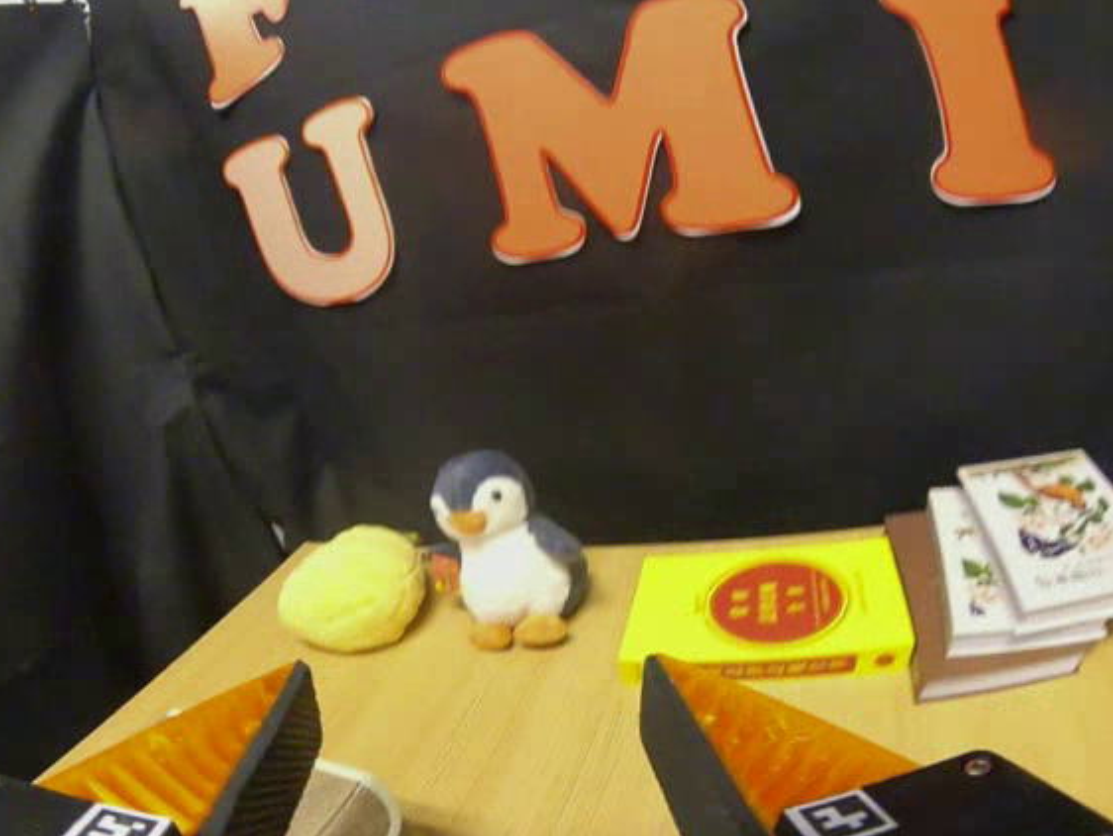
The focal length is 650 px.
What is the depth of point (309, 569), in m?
0.658
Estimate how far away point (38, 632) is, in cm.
86.0
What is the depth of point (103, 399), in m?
1.026
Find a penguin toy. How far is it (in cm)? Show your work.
Location: (507, 551)
Edge pixels: (459, 564), (565, 530)
Apparent size = sqrt((565 - 459)**2 + (564 - 530)**2) = 111 px
Physical size ~ 11.4 cm
Depth = focal length * physical size / apparent size = 650 * 11.4 / 111 = 66.8 cm
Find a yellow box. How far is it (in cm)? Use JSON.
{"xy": [769, 609], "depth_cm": 51.7}
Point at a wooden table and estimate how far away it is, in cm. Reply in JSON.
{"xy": [529, 775], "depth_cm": 44.3}
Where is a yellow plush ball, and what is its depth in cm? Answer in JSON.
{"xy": [355, 589], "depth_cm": 64.3}
